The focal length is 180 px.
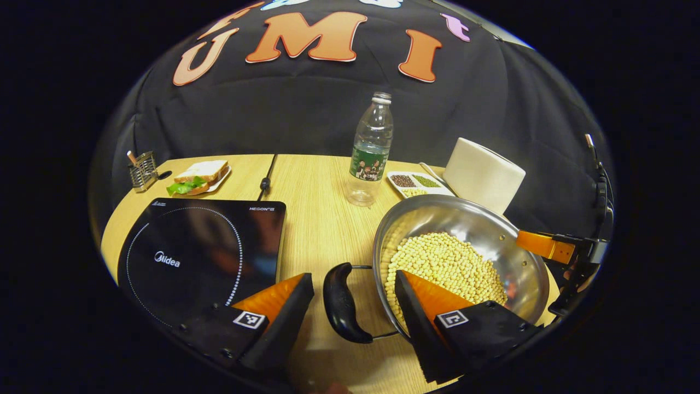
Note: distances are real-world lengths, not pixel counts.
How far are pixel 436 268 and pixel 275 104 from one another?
0.613 metres

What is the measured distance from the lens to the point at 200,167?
297mm

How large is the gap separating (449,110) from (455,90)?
10.6 cm

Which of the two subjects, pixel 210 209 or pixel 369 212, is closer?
pixel 210 209

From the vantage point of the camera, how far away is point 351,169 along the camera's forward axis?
31.7 cm

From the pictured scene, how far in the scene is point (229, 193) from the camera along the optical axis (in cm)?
30.3

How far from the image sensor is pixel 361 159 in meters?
0.290

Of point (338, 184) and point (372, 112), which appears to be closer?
point (372, 112)

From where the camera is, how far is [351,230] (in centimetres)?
28.0

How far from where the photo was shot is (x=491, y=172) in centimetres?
29.3

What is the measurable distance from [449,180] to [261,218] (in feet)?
1.620

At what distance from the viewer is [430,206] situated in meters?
0.254

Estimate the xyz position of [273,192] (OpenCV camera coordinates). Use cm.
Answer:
(-15.5, -1.2, 33.4)

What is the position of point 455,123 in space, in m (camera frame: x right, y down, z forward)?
(0.427, -0.340, 0.544)

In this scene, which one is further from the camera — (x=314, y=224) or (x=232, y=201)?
(x=314, y=224)

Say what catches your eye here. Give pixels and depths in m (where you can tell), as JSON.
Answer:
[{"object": "bottle", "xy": [371, 153], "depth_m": 0.279}, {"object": "pot", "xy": [482, 230], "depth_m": 0.247}, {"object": "cooktop", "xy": [200, 251]}]

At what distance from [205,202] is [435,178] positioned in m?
0.598

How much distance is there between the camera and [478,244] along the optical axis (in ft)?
0.803
